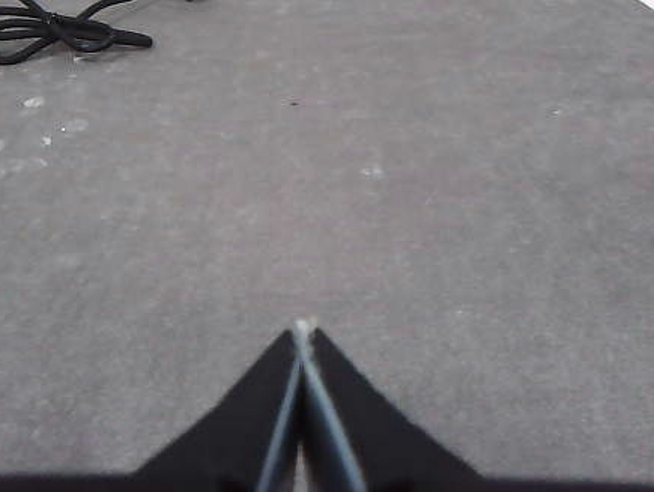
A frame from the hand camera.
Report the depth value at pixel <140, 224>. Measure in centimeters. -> Looks like 35.8 cm.
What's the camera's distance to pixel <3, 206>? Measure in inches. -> Estimated at 14.4 in.
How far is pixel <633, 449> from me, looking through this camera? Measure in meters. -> Estimated at 0.258 m.
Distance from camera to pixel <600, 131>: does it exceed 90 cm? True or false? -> false
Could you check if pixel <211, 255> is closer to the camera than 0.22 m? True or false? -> false
